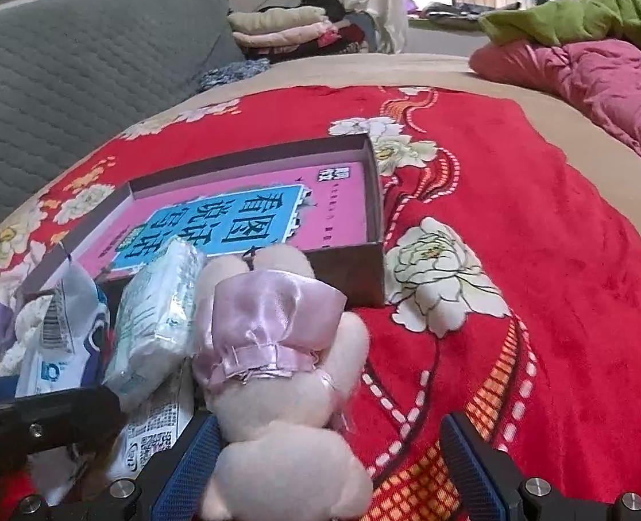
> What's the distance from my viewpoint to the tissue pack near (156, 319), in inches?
Looks like 4.8 inches.
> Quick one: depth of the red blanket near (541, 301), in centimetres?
Roughly 17.9 centimetres.
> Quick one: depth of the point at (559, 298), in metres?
0.179 metres from the camera.
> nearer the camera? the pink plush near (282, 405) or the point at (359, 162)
The pink plush near (282, 405) is closer.
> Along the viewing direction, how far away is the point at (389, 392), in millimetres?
Estimated at 150 millimetres.
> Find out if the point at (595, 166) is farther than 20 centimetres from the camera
Yes.
